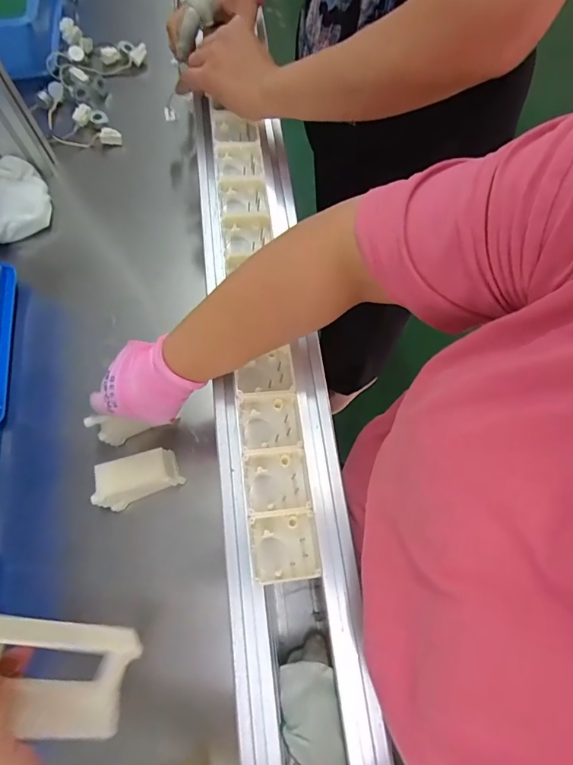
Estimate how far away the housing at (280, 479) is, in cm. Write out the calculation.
Opposite edges: (244, 482), (307, 476)
Physical span ≈ 5.2 cm
Span in pixels = sqrt((307 - 244)^2 + (482 - 476)^2) = 63 px
Focal length ≈ 450 px
Depth = focal length * physical span / span in pixels = 450 * 5.2 / 63 = 37.1 cm
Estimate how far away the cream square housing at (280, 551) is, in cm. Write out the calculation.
Opposite edges: (280, 511), (289, 581)
Physical span ≈ 5.6 cm
Span in pixels = sqrt((289 - 280)^2 + (581 - 511)^2) = 71 px
Depth = focal length * physical span / span in pixels = 450 * 5.6 / 71 = 35.5 cm
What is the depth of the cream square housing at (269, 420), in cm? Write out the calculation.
Opposite edges: (239, 421), (299, 421)
Physical span ≈ 5.2 cm
Span in pixels = 299 - 239 = 60 px
Depth = focal length * physical span / span in pixels = 450 * 5.2 / 60 = 39.0 cm
